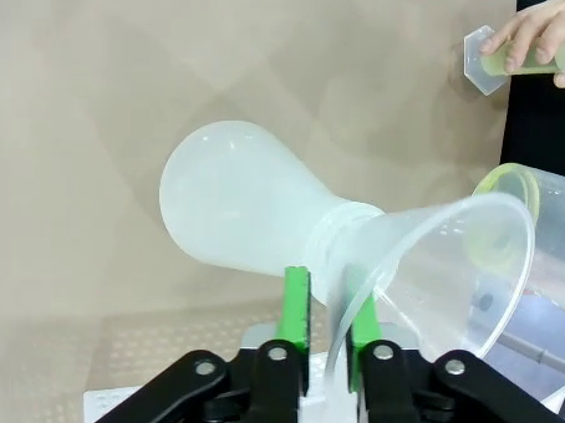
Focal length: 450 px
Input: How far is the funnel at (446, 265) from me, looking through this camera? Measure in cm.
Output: 17.1 cm.
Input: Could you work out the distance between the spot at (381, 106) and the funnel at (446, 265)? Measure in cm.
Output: 24.6 cm.
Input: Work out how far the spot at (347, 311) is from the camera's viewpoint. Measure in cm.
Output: 12.2 cm.
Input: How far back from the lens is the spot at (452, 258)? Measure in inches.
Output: 6.7 in.
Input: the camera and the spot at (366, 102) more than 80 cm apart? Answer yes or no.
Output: No.
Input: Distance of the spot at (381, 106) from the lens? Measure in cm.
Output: 38.7 cm.
